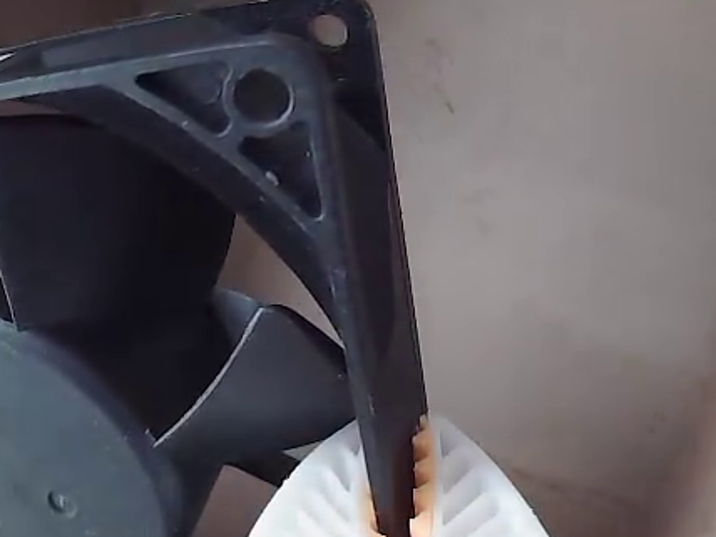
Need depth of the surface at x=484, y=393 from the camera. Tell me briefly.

Roughly 21.5 centimetres.

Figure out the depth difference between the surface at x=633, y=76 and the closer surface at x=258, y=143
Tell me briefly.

It's 8.0 centimetres deeper.

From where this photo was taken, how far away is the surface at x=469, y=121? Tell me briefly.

Roughly 20.0 centimetres from the viewpoint.

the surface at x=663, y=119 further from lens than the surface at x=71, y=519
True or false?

True.

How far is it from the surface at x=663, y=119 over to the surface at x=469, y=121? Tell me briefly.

Roughly 4.3 centimetres.

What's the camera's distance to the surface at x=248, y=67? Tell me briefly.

Estimated at 9.9 centimetres.

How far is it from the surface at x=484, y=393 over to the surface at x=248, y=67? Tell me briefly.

Somewhere around 13.3 centimetres.

